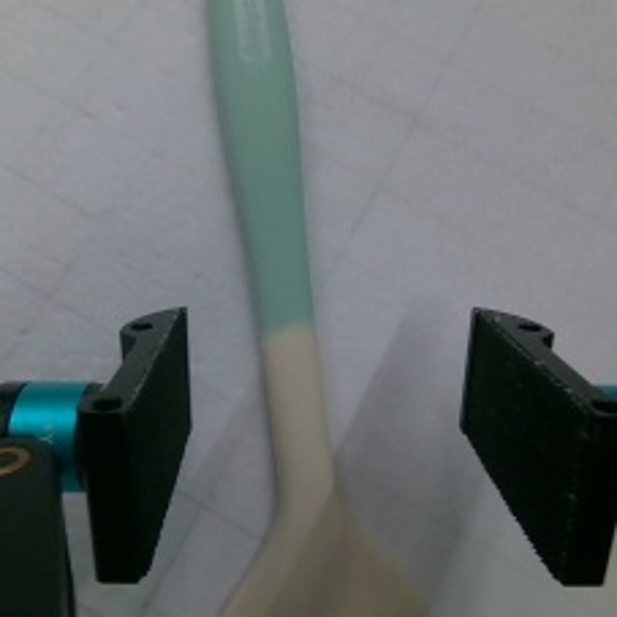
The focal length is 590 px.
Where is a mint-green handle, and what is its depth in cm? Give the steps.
Position in the image: (245, 107)
Edge pixels: (230, 167), (301, 161)
Span in pixels = sqrt((301 - 230)^2 + (167 - 161)^2) = 71 px
Real span: about 1.6 cm
Distance from the camera = focal length * real span / span in pixels = 590 * 1.6 / 71 = 13.3 cm
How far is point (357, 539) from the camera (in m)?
0.11
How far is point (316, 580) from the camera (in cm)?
10.9
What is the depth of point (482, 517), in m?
0.12
